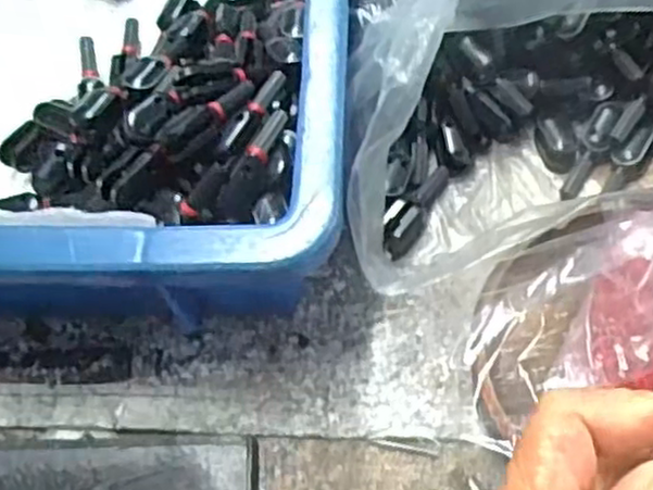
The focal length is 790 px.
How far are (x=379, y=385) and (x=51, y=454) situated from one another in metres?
0.114

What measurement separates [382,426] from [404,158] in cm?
10.5

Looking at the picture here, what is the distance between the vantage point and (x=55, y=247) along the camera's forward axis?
233 mm

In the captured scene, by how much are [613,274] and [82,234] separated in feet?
0.537

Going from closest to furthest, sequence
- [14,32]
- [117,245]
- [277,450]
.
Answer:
[117,245] < [277,450] < [14,32]

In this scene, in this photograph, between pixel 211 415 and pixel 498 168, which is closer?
pixel 211 415

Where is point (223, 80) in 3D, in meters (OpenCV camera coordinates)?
(-0.037, -0.059, 0.289)

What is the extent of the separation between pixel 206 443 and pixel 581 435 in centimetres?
13.2

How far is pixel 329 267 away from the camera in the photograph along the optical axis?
30.4cm

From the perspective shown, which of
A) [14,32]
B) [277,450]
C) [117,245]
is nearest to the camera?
[117,245]

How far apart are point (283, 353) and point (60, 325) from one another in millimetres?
86

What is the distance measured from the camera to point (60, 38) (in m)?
0.363

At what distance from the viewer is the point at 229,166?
0.273 m

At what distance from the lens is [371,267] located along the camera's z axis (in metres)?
0.278

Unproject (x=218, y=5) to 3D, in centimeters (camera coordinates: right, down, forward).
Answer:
(-4.6, -10.3, 35.0)

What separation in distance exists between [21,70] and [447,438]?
23.9cm

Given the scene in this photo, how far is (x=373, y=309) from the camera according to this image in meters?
0.296

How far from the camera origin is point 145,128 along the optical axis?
276mm

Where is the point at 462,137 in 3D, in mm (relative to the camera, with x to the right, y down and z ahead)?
(55, -43, 318)

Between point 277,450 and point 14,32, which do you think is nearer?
point 277,450

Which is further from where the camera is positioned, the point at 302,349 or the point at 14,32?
the point at 14,32

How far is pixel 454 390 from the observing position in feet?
0.906

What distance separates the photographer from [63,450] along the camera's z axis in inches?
10.69
